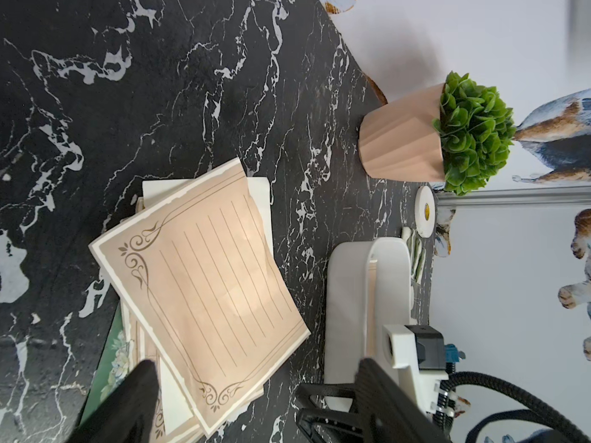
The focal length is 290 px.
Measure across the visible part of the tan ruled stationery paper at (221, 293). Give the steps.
Actual size: about 12.5 cm
Edges: (151, 338), (274, 261)
Size in pixels = sqrt((274 - 151)^2 + (338 - 261)^2) = 145 px
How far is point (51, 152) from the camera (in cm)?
18.0
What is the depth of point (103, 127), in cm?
20.1
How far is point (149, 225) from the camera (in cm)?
19.9
